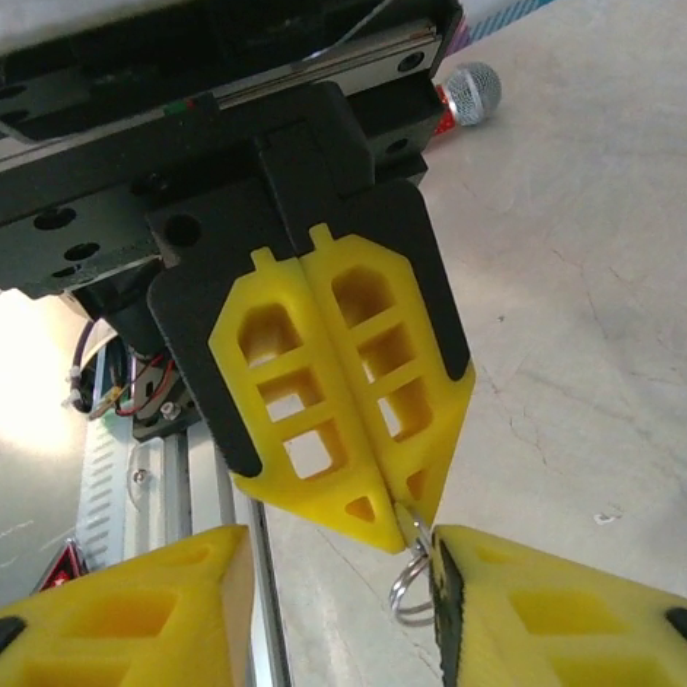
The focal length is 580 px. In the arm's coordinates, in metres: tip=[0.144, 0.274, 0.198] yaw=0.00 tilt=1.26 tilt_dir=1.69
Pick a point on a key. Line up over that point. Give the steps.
Key: at (414, 528)
Going straight down, the gripper lands: below the image
Offset right in the image ≈ 0.009 m
Offset up in the image ≈ 0.011 m
Image right, in the arm's axes = (cos(yaw), sin(yaw)) = (cos(0.00), sin(0.00)) = (1.000, 0.000)
Image up, in the arm's axes = (-sin(yaw), cos(yaw)) = (0.000, 1.000)
Move = offset right · image right + offset up · image up = 0.009 · (1.000, 0.000) + 0.011 · (0.000, 1.000) = (0.009, 0.011) m
New position = tip + move = (0.144, 0.274) + (0.009, 0.011) = (0.153, 0.285) m
Length of the move = √(0.009² + 0.011²) = 0.014 m
Lined up already (within 0.02 m)? 0.014 < 0.02, so yes
